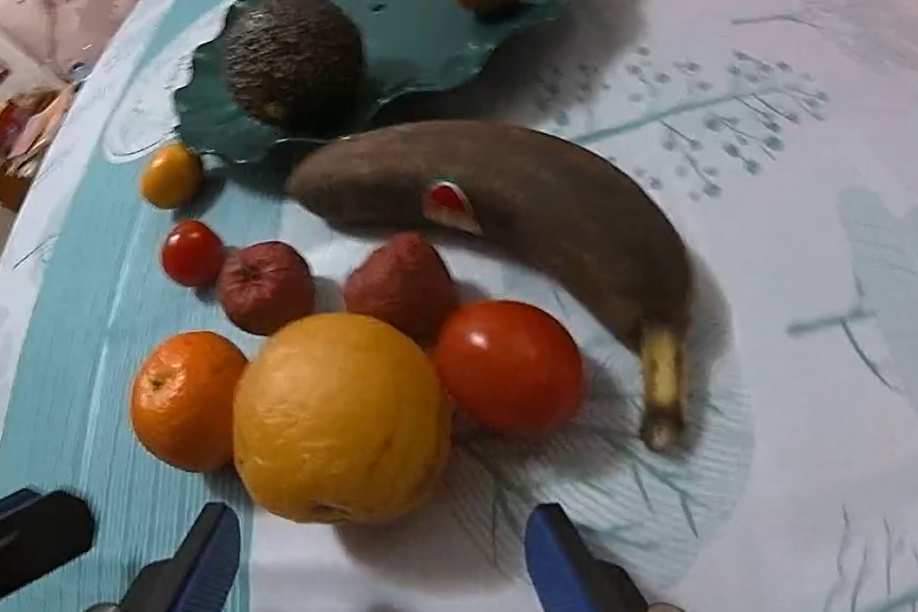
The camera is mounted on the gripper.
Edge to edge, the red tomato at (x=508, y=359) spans 3.4 cm.
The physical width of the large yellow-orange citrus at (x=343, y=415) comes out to 4.9 cm.
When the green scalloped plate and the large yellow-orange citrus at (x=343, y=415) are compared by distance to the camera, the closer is the large yellow-orange citrus.
